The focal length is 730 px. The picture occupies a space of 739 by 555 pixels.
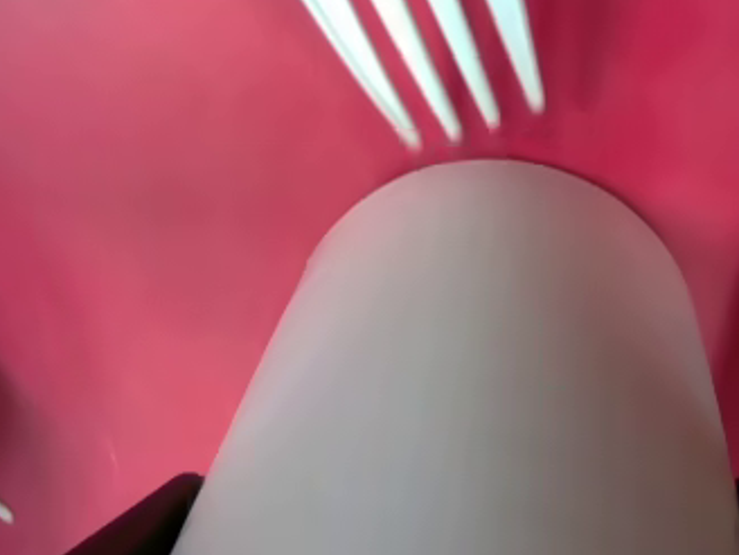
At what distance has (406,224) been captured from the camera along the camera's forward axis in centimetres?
9.9

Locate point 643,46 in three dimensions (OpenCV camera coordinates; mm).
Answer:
(38, -32, 96)

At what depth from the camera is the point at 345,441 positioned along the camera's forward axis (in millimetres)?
72

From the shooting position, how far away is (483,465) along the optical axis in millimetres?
66

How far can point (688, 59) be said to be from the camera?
0.095 meters

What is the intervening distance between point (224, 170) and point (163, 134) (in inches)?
0.43

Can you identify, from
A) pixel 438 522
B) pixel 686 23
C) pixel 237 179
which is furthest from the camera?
pixel 237 179

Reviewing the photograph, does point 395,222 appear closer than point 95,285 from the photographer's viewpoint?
Yes

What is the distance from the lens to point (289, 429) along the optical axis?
7.7 centimetres

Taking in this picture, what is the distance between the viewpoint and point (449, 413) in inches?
2.79

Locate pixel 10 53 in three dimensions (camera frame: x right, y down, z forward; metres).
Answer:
(-0.055, -0.035, 0.119)

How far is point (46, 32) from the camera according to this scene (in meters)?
0.116

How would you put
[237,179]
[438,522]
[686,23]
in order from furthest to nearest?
[237,179], [686,23], [438,522]

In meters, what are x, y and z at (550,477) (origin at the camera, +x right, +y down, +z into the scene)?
(0.016, 0.018, 0.065)

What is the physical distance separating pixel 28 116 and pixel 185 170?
0.027 m

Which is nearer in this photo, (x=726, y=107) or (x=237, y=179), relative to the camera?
(x=726, y=107)

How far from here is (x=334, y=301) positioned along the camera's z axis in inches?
3.72

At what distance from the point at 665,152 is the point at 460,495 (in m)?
0.063

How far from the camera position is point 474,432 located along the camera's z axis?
0.069m

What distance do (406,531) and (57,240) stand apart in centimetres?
9.3

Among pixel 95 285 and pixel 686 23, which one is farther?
pixel 95 285

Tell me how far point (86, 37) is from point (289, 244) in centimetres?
4.4
